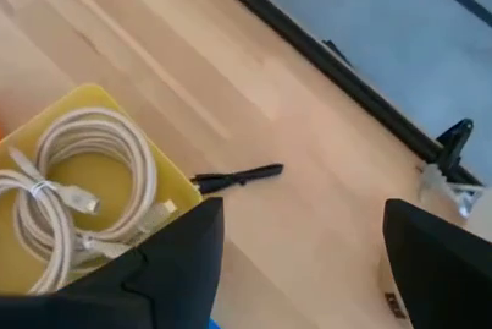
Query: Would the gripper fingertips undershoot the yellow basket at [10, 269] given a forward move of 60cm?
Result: no
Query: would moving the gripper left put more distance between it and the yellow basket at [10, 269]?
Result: no
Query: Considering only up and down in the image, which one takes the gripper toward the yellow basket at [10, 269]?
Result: down
